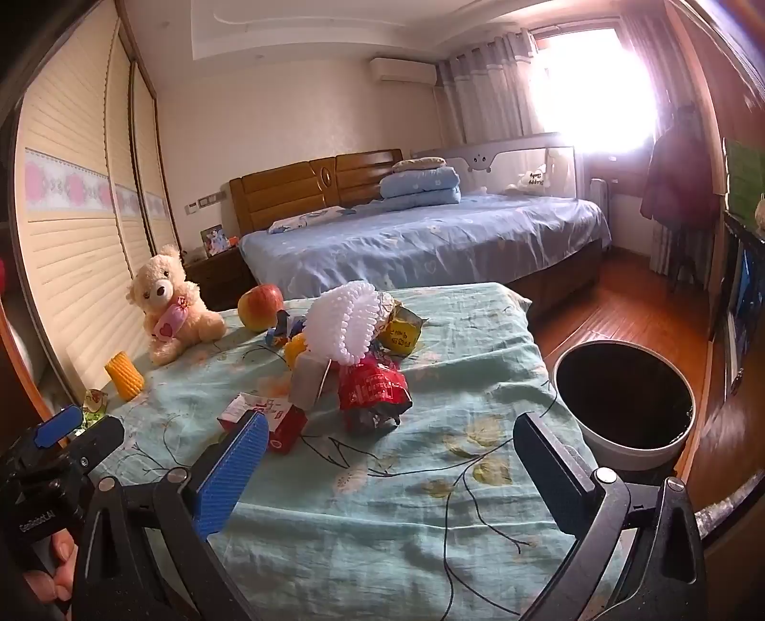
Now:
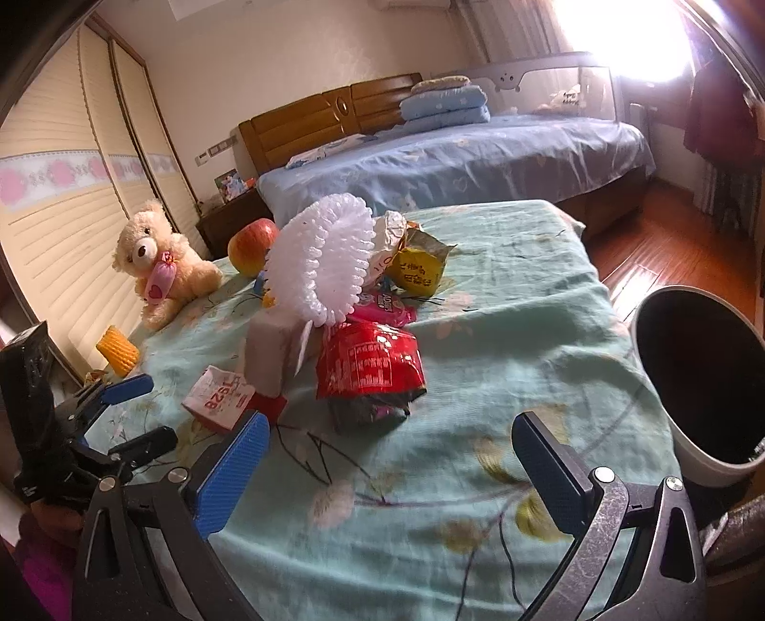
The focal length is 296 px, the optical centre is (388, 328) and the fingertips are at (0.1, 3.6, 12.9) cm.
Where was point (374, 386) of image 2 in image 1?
[384, 398]
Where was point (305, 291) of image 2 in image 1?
[339, 341]
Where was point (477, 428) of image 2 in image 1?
[444, 428]
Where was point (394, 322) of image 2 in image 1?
[387, 367]
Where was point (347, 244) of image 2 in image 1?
[362, 314]
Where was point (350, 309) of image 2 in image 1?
[362, 356]
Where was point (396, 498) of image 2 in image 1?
[395, 471]
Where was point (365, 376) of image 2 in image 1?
[377, 392]
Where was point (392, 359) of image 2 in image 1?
[392, 385]
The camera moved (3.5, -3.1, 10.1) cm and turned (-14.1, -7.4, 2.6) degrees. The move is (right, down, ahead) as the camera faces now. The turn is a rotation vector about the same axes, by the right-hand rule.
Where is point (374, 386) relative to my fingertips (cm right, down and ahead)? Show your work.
Same point in image 1: (384, 398)
Lens distortion: small
With the camera's turn undone = (384, 398) rotated by (14.1, 7.4, -2.6) degrees = (424, 323)
Shift in y = 323 − 386 = -63 px
Pixels from centre = 323 − 328 = -5 px
Depth = (focal length × move down − pixels from centre × move ahead) ÷ shift = (296 × (-3.1) − (-5) × 10.1) ÷ (-63) = (-917.6 − (-50.5)) ÷ (-63) = -867.1 ÷ (-63) = 13.8 cm
Right of the camera = (x − centre x) × depth ÷ focal length = (374 − 388) × 13.8 ÷ 296 = -0.7 cm
Down from the camera = (y − centre y) × depth ÷ focal length = (386 − 328) × 13.8 ÷ 296 = 2.7 cm
Offset = (right, down, depth) − fingertips = (-0.7, 2.7, 13.8) − (0.1, 3.6, 12.9) = (-0.8, -0.9, 0.9) cm
Between the fingers? maybe
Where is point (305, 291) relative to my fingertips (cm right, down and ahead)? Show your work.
Same point in image 1: (339, 341)
Lens distortion: small
With the camera's turn undone = (339, 341) rotated by (14.1, 7.4, -2.6) degrees = (376, 269)
Shift in x = 376 − 305 = 71 px
Pixels from centre = 376 − 388 = -12 px
Depth = (focal length × move right − pixels from centre × move ahead) ÷ shift = (296 × 3.5 − (-12) × 10.1) ÷ 71 = (1036 − (-121.2)) ÷ 71 = 1157.2 ÷ 71 = 16.3 cm
Right of the camera ≈ -4.8 cm
Down from the camera ≈ -2.1 cm
Offset = (right, down, depth) − fingertips = (-4.8, -2.1, 16.3) − (0.1, 3.6, 12.9) = (-4.9, -5.7, 3.4) cm
Between the fingers? no
